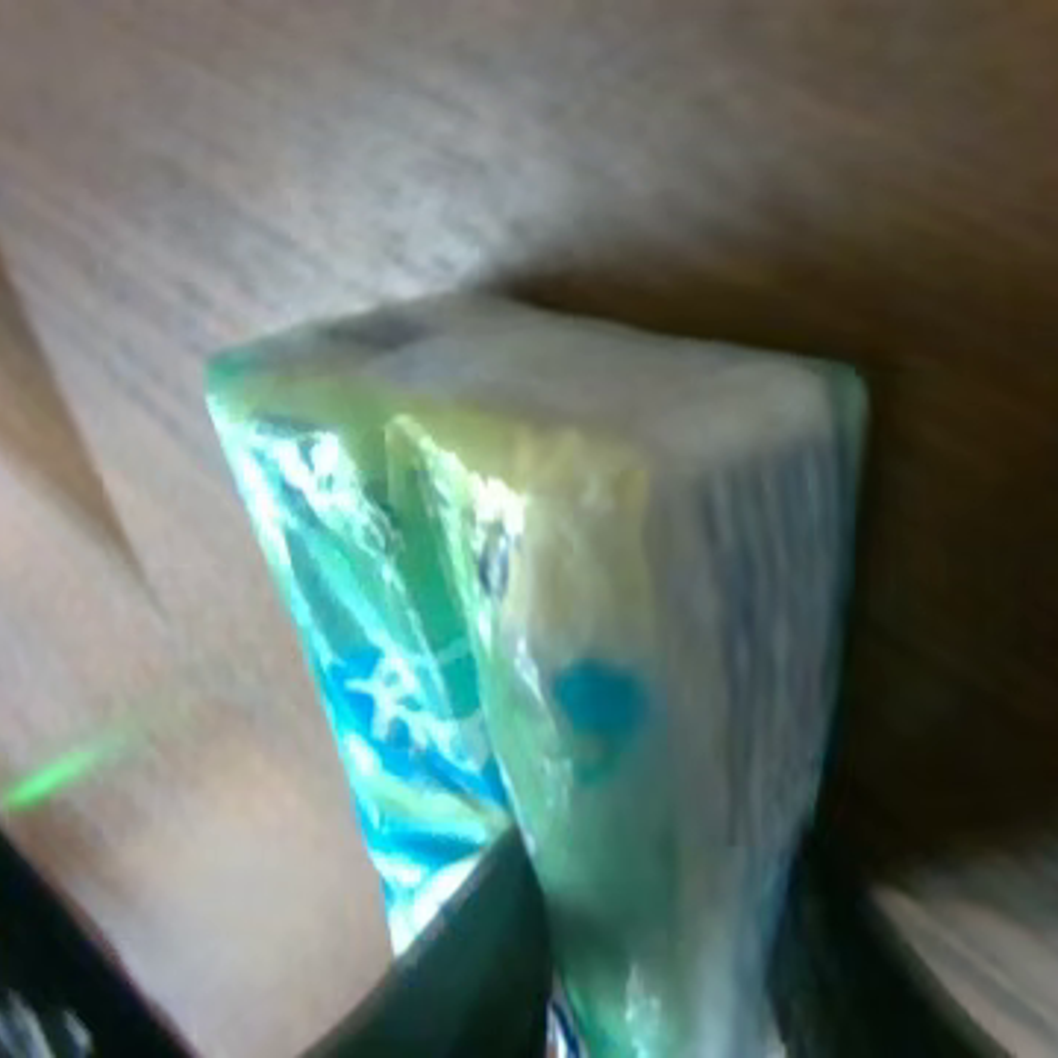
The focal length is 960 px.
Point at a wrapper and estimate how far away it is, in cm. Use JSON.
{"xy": [545, 486], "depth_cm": 6.2}
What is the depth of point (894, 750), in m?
0.084
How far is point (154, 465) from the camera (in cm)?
15.4
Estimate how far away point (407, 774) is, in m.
0.091
